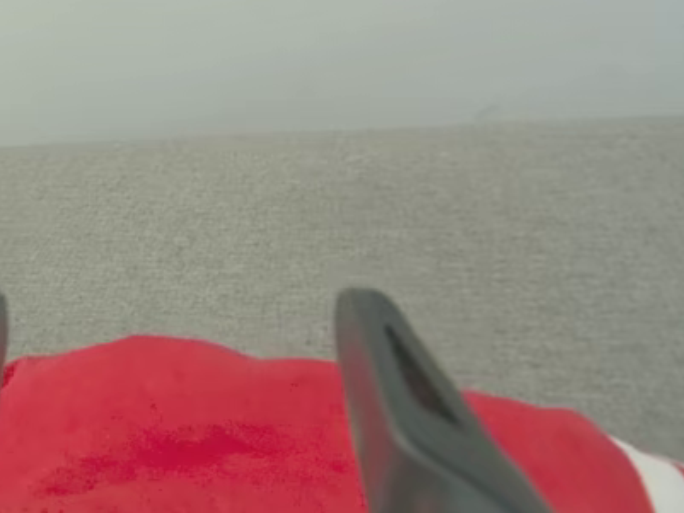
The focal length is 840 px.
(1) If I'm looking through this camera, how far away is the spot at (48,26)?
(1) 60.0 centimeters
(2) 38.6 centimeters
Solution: (1) 60.0 centimeters
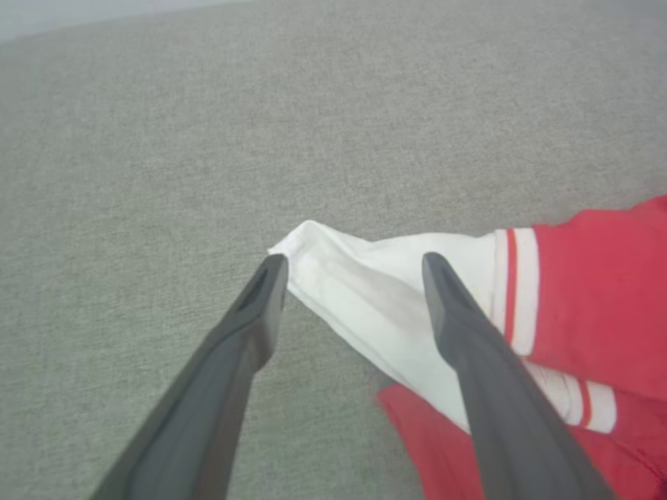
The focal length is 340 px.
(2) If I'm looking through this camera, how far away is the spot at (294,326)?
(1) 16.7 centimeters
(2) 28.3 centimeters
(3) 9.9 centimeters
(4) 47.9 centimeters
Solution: (1) 16.7 centimeters
